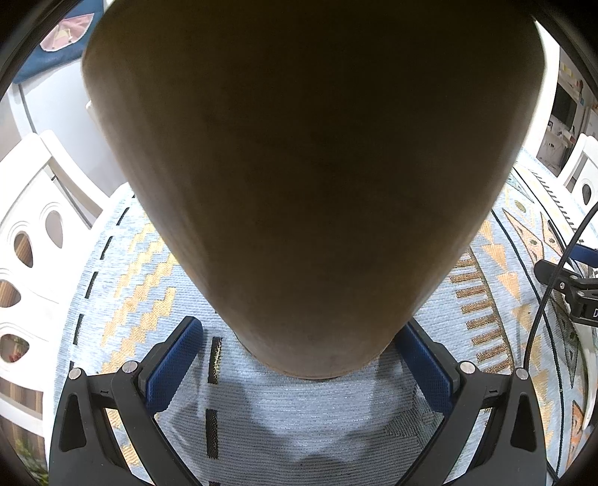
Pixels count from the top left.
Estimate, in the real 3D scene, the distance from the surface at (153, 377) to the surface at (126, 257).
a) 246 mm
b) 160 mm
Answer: b)
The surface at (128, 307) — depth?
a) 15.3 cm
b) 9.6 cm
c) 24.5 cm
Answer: a)
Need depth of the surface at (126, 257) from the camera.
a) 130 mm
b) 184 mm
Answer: b)
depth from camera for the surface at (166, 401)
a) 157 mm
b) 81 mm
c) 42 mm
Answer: b)
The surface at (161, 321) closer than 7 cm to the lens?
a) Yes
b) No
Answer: b)
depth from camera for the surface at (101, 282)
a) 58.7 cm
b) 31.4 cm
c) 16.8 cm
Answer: c)
